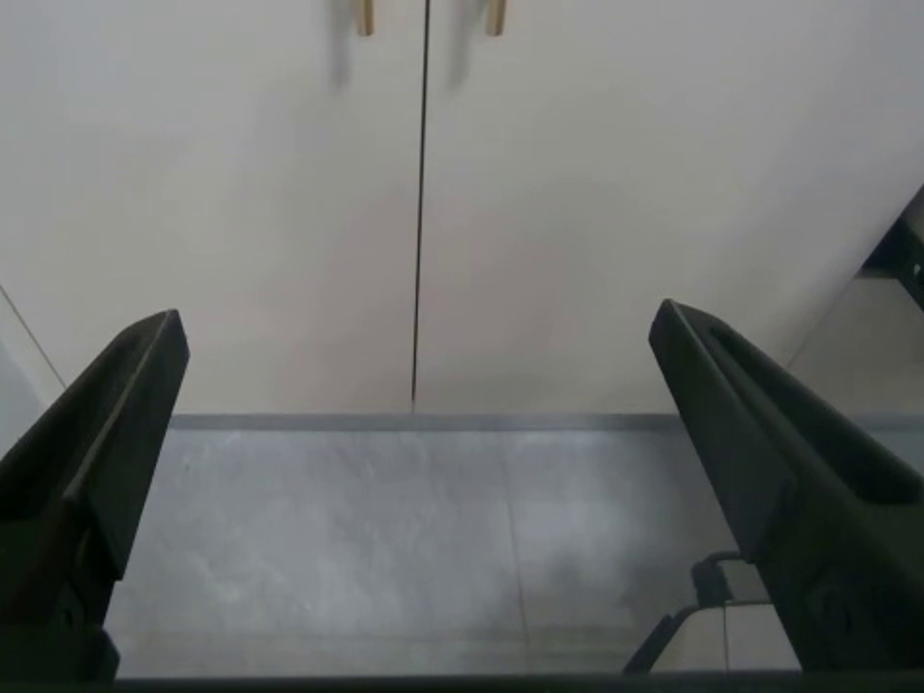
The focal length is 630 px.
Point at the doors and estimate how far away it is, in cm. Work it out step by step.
Position in the image: (630, 174)
Edge pixels: (426, 205), (905, 205)
Apparent size = 905 - 426 = 479 px
Physical size ≈ 39.8 cm
Depth = focal length · physical size / apparent size = 630 · 39.8 / 479 = 52.3 cm
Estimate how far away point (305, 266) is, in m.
0.55
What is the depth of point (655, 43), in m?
0.41
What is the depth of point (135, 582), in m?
0.69
